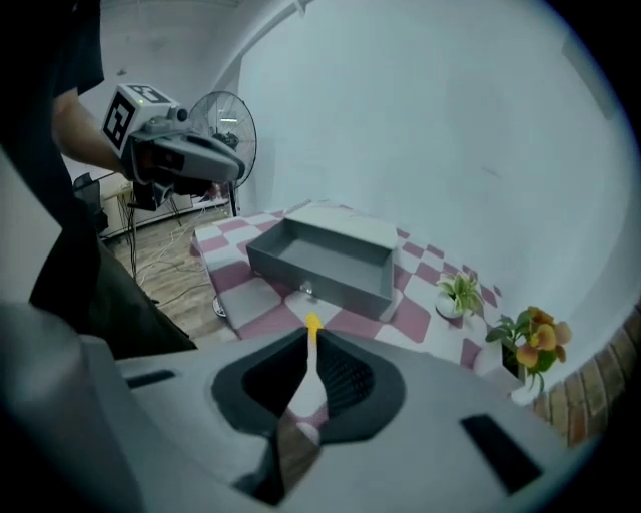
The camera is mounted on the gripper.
Query: The surface at (253,194) vs the container near (326,264), which is nearer the lens? Tell me briefly.
Result: The container near (326,264) is closer to the camera.
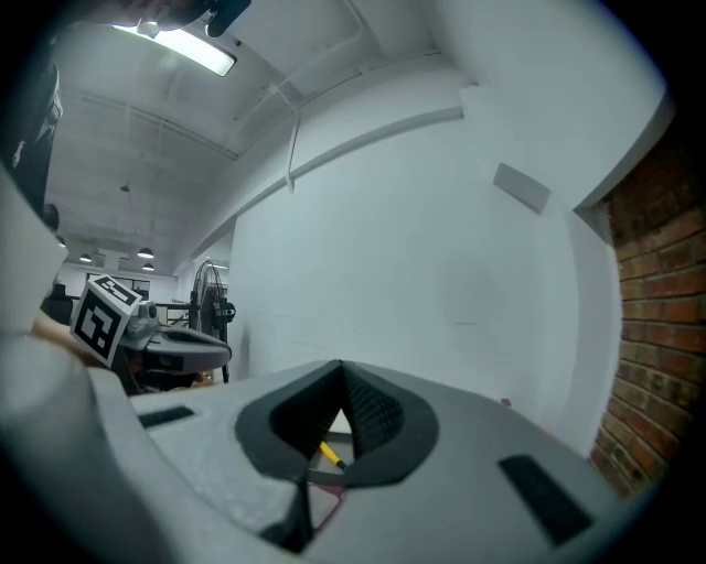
Query: The surface at (223,153) vs the surface at (393,316), which is nearer the lens? Tell me briefly.
Result: The surface at (393,316) is closer to the camera.
